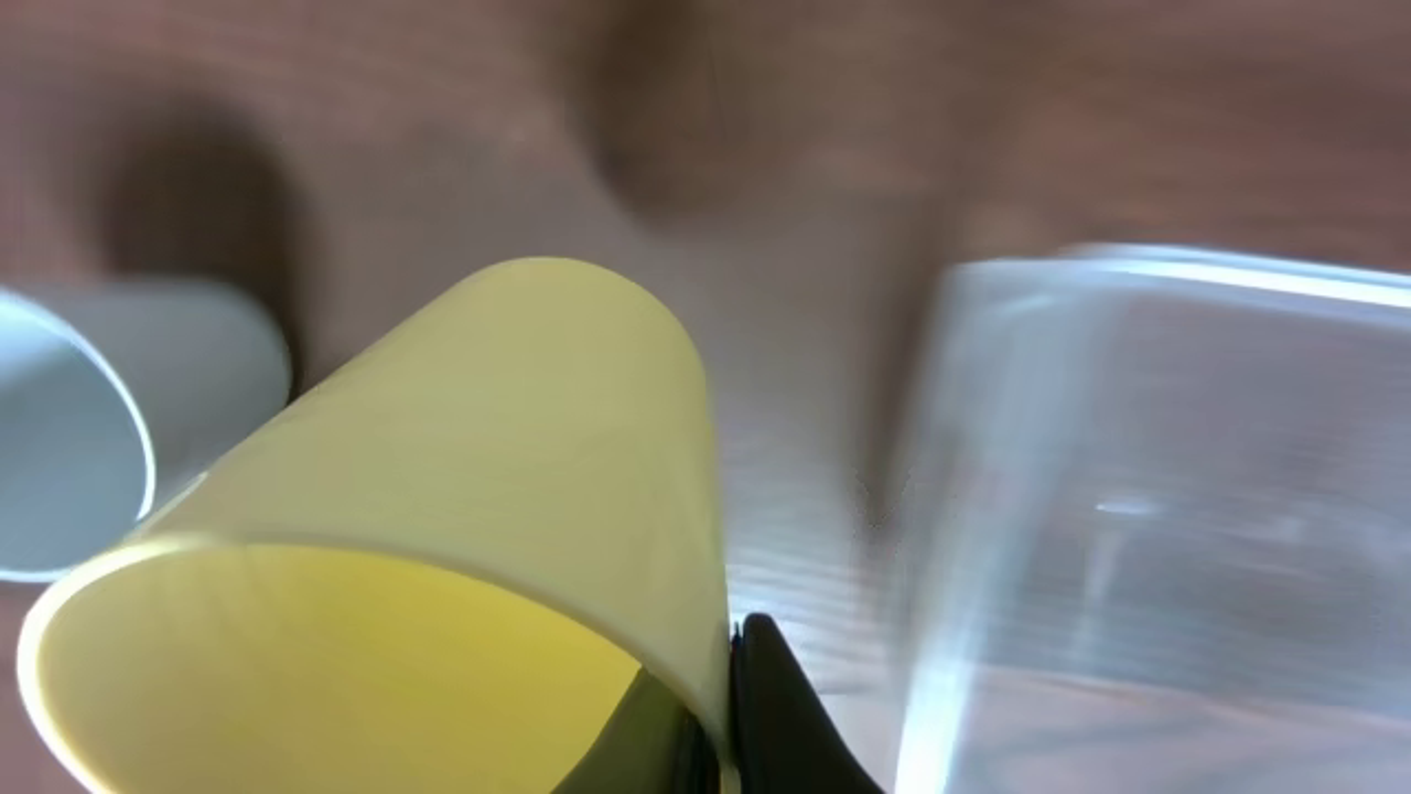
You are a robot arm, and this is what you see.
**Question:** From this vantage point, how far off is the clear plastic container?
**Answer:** 27.0 cm.

